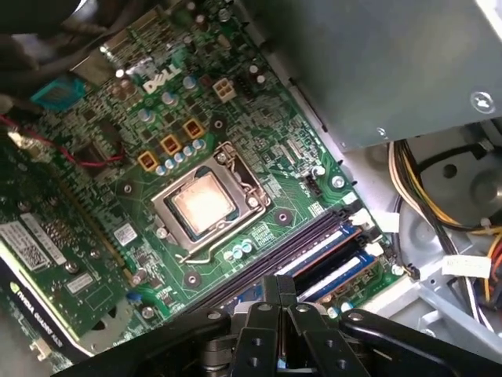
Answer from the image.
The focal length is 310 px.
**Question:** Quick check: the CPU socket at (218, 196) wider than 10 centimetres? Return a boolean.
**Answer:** False

